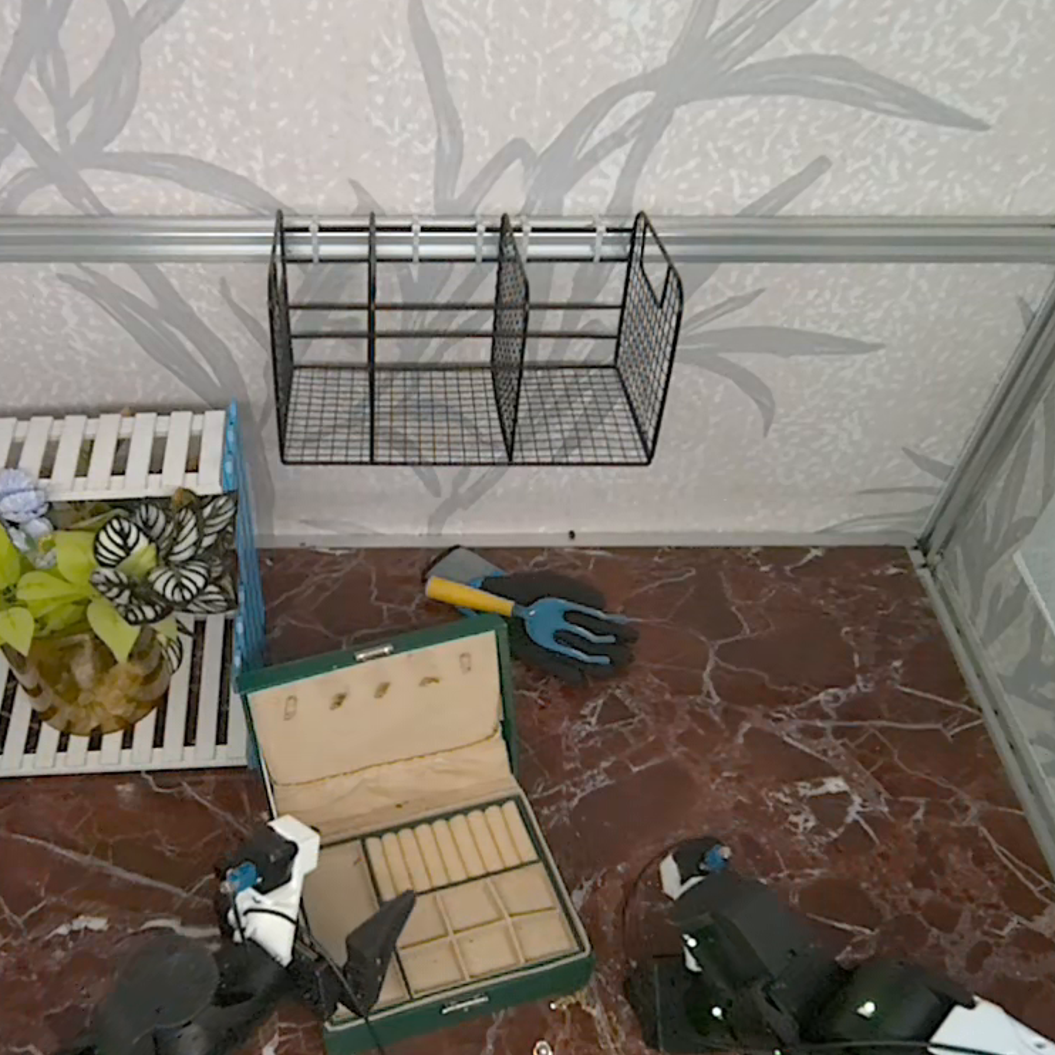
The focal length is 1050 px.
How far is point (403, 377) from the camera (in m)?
1.122
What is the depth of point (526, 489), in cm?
122.1
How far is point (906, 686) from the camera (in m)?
1.102
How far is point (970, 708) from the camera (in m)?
1.094
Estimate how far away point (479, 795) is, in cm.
95.4
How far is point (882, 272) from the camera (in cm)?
101.5
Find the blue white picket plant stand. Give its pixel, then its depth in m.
(80, 592), 0.851 m
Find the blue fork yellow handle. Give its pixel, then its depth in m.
(548, 622), 1.128 m
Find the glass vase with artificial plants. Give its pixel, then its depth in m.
(84, 604), 0.850 m
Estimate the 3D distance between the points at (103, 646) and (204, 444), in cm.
20.8
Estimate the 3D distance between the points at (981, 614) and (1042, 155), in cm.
50.0
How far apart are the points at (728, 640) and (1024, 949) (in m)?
0.398
